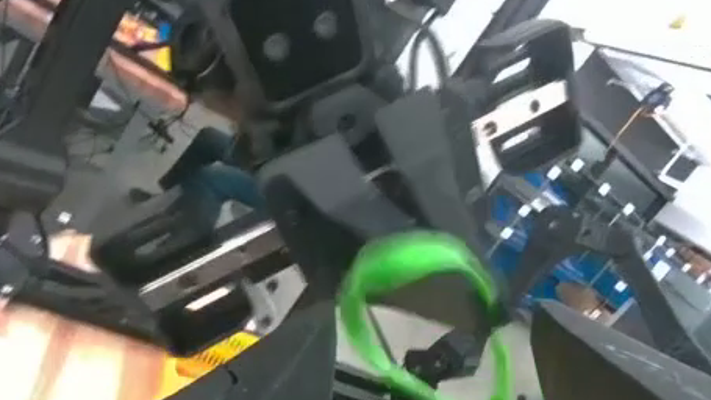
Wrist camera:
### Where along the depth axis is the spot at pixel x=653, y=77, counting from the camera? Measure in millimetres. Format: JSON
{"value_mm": 5100}

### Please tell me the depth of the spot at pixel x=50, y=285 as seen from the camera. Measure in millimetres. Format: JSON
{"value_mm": 577}

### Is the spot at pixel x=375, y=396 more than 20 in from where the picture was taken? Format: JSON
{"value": true}

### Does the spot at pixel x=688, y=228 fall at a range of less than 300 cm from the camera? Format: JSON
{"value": false}

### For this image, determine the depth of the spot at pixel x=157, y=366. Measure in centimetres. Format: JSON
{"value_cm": 59}

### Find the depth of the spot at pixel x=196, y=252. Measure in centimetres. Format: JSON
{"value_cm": 18}

